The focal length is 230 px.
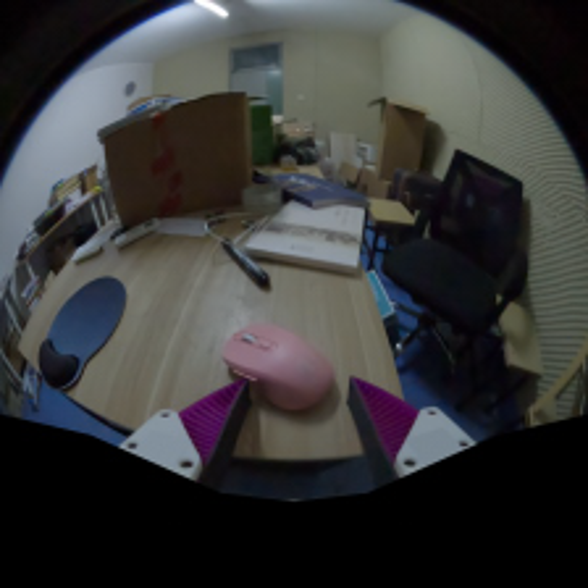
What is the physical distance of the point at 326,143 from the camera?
2.99m

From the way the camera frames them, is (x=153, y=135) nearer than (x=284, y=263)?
No

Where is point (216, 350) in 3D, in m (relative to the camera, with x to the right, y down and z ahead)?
(-0.084, 0.061, 0.233)

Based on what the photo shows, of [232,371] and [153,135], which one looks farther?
[153,135]

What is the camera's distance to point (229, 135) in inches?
16.94

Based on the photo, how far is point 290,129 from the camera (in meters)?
1.99

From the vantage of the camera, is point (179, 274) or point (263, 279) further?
point (179, 274)

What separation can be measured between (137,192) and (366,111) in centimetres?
356.3

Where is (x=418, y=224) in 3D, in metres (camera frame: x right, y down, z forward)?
(0.653, -0.362, 1.042)

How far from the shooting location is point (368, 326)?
0.843 feet

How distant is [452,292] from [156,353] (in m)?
0.87

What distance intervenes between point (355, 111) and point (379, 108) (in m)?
0.39

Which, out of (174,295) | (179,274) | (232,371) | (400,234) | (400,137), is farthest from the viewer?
(400,137)

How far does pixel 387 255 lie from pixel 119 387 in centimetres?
91.9

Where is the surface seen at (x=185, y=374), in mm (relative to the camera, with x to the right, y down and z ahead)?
(-113, 83, 208)

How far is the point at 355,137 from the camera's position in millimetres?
2730

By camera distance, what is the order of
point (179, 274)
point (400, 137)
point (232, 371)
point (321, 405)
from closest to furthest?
point (321, 405)
point (232, 371)
point (179, 274)
point (400, 137)

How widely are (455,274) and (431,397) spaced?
0.58 m

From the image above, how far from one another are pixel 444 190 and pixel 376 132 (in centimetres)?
273.4

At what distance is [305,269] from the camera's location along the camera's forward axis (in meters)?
0.34

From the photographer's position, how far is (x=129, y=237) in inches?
17.19

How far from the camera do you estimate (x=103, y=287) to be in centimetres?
31.0

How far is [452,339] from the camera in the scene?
3.453 feet
